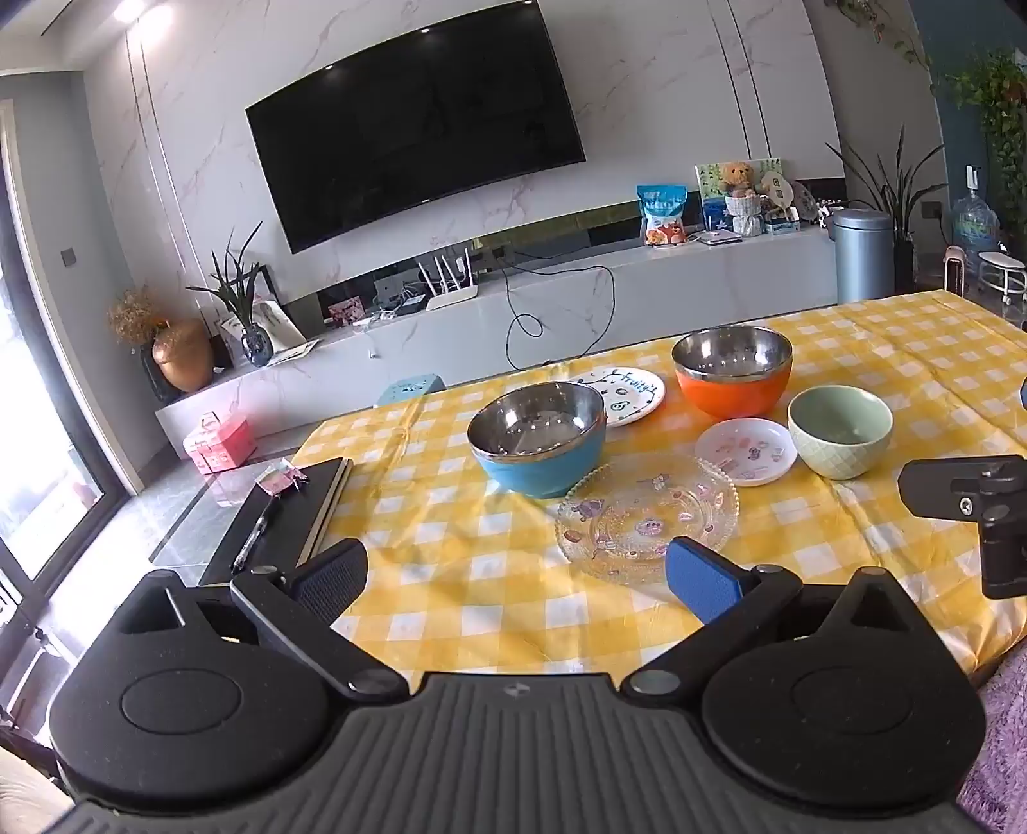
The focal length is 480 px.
Operator: Measure the width of the blue bowl at (551, 430) from the image.
1) 0.108 m
2) 0.062 m
Robot: 1
Operator: What's the distance from my viewpoint to the blue bowl at (551, 430)?
1) 0.438 m
2) 0.309 m
Robot: 1
Operator: Please estimate how far the white plate at (754, 450) lies from the grey bin at (861, 233).
1) 1.390 m
2) 0.943 m
Robot: 1
Operator: For this image, determine the depth of the steel bowl at (746, 357).
1) 0.447 m
2) 0.846 m
Robot: 1
Operator: Which object has the greater depth, the white plate at (754, 450) or the grey bin at (861, 233)?
1) the white plate
2) the grey bin
Robot: 2
